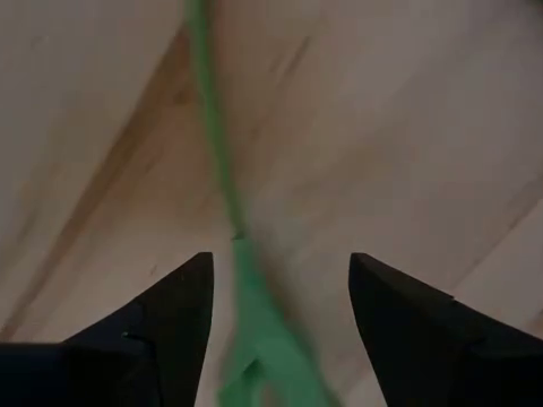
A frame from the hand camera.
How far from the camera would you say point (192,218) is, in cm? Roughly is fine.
Close to 12 centimetres.
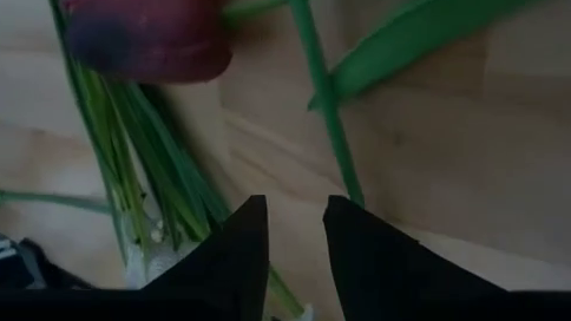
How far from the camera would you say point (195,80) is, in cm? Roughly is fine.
Close to 10 centimetres.
